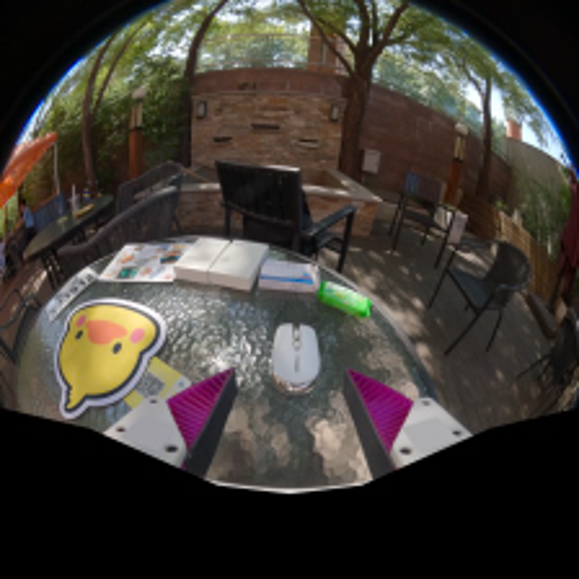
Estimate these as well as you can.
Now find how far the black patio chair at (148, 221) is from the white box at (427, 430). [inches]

about 35.0 inches

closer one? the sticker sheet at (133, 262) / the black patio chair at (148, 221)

the sticker sheet

